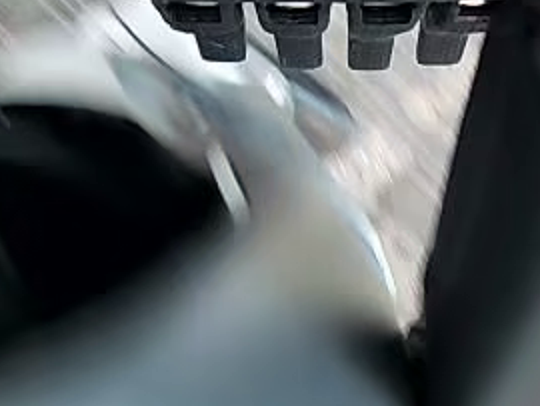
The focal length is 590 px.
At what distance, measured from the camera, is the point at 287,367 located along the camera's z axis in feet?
0.237

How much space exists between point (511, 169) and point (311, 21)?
0.188 feet

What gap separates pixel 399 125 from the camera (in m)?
0.620

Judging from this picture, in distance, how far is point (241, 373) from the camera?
6.8cm

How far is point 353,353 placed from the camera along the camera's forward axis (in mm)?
81

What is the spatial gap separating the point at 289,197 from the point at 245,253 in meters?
0.031

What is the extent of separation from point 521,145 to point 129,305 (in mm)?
43

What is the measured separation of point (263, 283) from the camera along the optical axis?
0.080 m

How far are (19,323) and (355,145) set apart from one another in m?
0.588

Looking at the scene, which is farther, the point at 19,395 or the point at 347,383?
the point at 347,383

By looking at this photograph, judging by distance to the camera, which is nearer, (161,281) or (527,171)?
(527,171)

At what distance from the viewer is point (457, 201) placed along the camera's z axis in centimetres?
6.1

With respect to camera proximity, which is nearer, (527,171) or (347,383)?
(527,171)

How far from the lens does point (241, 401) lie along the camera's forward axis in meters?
0.066

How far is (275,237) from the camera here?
0.091 m

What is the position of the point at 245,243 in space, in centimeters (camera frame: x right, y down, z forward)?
(-0.3, 0.6, 8.6)

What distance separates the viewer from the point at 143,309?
6.7cm

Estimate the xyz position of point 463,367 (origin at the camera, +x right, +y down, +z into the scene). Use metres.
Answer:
(0.021, 0.018, 0.064)

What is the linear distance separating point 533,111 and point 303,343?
4.2cm

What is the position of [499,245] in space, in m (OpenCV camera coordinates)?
(0.021, 0.004, 0.054)
